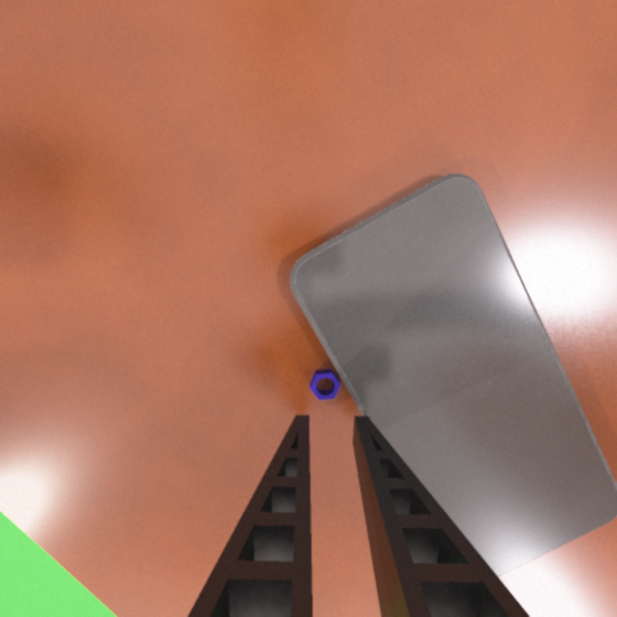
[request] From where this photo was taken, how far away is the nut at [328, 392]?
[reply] 0.133 m
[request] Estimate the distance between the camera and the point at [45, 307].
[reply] 0.129 m
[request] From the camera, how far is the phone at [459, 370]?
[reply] 0.128 m
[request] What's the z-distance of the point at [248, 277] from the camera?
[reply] 0.129 m
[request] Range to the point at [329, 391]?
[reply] 0.134 m
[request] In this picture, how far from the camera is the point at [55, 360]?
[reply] 0.133 m
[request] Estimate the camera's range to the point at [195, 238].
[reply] 0.127 m
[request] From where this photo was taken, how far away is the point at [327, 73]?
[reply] 0.119 m
